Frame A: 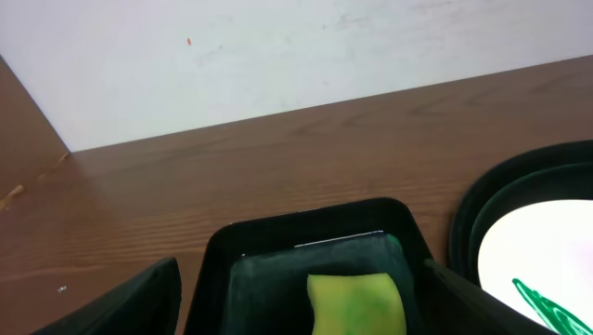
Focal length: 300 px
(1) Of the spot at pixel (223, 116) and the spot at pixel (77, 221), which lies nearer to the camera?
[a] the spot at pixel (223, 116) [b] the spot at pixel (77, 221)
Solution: b
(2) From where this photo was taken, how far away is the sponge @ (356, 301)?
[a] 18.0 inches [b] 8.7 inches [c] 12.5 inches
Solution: b
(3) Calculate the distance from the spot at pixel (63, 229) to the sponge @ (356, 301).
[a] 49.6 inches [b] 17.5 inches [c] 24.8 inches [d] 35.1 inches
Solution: b
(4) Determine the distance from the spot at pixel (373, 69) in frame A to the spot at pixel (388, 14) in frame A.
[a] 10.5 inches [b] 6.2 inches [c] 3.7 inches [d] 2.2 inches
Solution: c
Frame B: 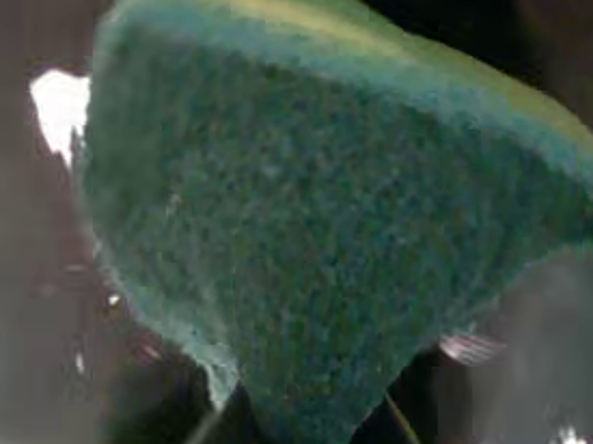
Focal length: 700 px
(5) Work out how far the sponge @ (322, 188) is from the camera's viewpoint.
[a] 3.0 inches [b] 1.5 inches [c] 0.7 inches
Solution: a
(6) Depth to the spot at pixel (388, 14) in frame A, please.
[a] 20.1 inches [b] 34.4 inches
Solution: a
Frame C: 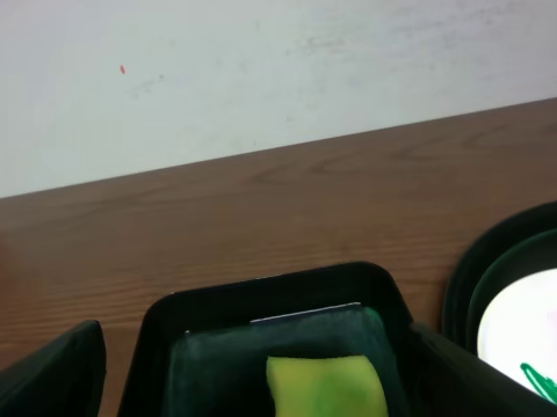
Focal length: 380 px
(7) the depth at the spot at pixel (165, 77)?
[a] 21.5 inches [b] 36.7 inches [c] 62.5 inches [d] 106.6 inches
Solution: a
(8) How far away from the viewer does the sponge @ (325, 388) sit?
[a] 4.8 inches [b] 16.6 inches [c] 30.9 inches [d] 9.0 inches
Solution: d
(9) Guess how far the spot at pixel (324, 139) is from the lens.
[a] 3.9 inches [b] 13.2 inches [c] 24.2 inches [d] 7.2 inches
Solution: c
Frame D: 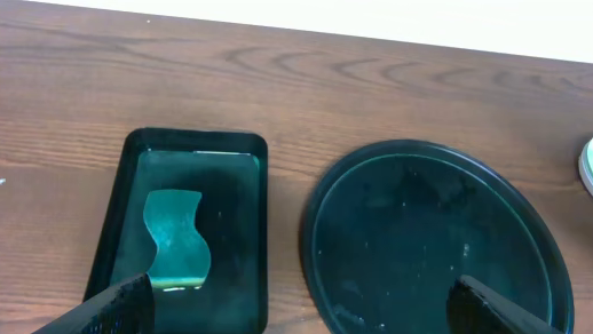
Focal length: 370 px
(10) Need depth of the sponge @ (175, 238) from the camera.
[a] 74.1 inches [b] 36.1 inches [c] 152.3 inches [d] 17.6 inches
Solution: d
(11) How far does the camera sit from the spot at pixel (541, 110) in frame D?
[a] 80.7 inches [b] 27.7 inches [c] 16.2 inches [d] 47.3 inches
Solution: b
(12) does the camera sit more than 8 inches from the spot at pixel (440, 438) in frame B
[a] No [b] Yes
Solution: a
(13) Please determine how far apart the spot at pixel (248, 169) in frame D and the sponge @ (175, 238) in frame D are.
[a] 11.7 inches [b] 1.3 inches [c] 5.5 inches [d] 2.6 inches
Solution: c
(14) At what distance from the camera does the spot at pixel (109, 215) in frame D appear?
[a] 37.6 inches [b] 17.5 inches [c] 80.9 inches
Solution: b
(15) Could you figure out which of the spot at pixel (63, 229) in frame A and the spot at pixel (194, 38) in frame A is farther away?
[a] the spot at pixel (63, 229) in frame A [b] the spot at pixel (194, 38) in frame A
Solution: b
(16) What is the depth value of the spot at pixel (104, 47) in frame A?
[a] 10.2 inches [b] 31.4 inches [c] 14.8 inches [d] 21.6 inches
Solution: d
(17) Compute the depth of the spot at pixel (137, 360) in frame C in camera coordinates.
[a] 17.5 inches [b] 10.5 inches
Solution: b
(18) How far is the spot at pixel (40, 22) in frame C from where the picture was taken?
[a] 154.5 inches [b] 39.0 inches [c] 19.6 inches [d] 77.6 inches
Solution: c
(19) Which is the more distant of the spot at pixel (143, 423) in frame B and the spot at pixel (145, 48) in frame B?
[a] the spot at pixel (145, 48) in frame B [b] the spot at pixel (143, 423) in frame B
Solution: b
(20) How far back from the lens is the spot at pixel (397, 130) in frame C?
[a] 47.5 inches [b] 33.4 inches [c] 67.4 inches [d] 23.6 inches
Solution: d
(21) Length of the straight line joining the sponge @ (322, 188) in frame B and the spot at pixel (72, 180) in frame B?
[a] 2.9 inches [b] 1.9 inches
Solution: b
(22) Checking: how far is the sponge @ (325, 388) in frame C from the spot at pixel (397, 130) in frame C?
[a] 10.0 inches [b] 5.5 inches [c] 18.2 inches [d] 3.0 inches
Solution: c
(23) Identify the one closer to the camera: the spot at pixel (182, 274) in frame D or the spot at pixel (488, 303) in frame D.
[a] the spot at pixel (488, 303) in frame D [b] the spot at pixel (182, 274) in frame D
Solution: a
